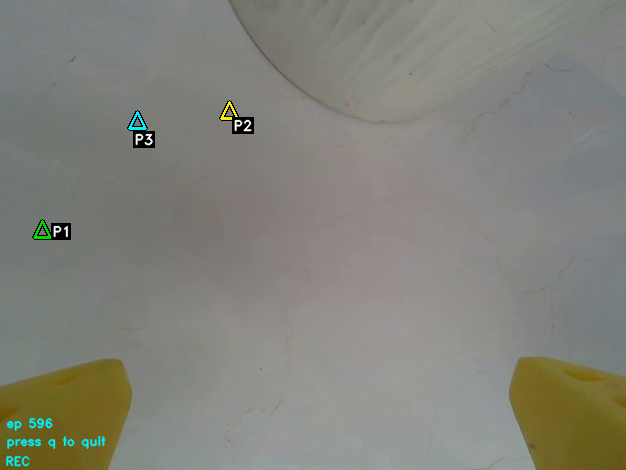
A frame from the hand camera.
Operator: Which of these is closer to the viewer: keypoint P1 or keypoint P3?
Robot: keypoint P1
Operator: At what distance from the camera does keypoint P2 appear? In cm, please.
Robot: 23.5
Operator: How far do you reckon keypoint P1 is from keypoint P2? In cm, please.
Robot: 12.0
